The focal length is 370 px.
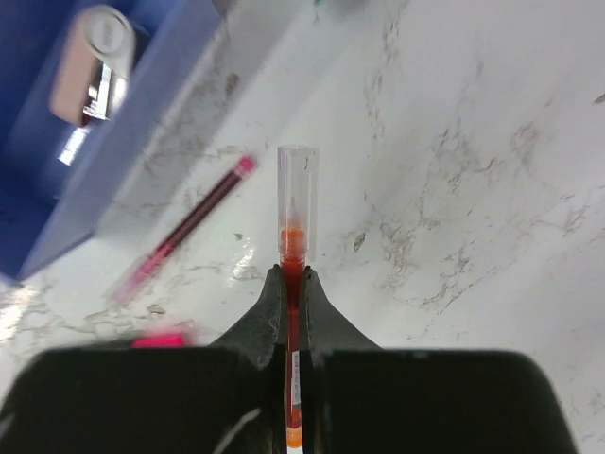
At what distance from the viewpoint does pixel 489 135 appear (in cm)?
23.1

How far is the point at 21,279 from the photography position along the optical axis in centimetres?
18.0

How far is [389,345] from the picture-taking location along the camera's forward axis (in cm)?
27.0

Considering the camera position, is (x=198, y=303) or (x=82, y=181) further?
(x=198, y=303)

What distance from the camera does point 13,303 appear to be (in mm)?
261

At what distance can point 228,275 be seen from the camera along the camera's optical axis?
0.26 meters

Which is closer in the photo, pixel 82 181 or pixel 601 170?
pixel 82 181

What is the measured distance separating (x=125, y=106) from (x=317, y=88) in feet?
0.37

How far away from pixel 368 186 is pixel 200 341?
16.3 cm

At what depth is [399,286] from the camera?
0.26 m

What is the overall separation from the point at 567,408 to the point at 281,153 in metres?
0.29

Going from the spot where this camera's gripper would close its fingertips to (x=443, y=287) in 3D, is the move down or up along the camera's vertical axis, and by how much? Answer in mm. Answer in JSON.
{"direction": "down", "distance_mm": 21}

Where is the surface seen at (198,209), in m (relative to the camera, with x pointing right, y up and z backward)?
(-0.066, 0.012, -0.240)

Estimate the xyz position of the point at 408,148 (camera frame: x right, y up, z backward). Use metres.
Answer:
(0.068, 0.050, -0.233)

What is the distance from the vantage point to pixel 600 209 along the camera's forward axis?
0.24m

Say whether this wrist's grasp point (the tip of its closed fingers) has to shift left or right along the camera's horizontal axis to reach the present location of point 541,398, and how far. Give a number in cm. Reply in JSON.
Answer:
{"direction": "right", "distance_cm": 2.3}

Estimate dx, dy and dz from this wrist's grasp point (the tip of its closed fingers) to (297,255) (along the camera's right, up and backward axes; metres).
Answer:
(0.001, 0.011, 0.014)

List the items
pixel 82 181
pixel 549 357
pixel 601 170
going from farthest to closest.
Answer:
pixel 549 357, pixel 601 170, pixel 82 181

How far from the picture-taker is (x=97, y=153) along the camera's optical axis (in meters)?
0.17

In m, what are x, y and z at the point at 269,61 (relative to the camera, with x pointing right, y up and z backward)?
(-0.018, 0.100, -0.220)

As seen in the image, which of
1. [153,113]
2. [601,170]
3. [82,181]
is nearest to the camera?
[82,181]

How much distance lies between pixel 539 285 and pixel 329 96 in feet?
0.64

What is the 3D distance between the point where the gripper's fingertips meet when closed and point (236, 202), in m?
0.11

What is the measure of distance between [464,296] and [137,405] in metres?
0.26

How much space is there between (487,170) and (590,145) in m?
0.07

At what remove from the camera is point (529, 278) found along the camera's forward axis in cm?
25.6

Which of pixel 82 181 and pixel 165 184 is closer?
pixel 82 181
